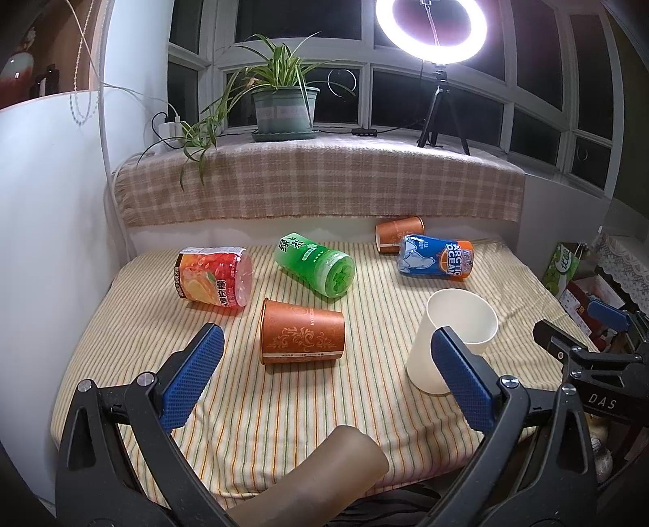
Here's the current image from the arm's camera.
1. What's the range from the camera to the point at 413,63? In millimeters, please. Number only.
887
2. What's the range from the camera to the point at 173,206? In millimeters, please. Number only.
427
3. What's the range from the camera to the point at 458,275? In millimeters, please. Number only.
383
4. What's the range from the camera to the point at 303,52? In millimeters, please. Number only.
848
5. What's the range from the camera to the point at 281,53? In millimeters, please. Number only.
379
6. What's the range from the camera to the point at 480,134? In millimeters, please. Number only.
1125
